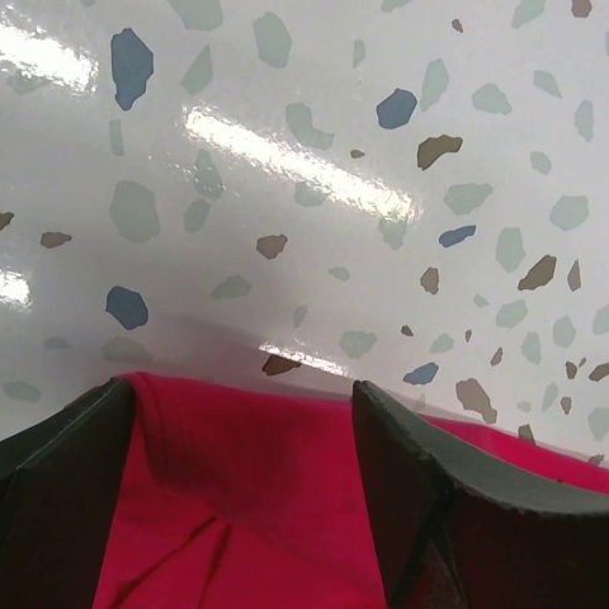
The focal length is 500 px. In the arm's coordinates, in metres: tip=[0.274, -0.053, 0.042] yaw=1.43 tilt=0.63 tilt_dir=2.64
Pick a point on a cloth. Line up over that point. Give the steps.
Cloth: pixel (241, 513)
Where the gripper would land: (222, 355)
Gap right in the image ≈ 0.003 m
Gap up in the image ≈ -0.056 m
Image right, in the arm's axes = (cos(yaw), sin(yaw)) = (cos(1.43), sin(1.43)) = (0.140, 0.990)
Image up, in the arm's axes = (-sin(yaw), cos(yaw)) = (-0.990, 0.140)
Move = gap right × image right + gap up × image up = 0.003 × (0.140, 0.990) + (-0.056) × (-0.990, 0.140) = (0.056, -0.005) m
Target = tip + move = (0.274, -0.053) + (0.056, -0.005) = (0.330, -0.058) m
Length of the move = √(0.056² + (-0.005)²) = 0.056 m
Lined up before moving (within 0.02 m)? 0.056 ≥ 0.02, so no
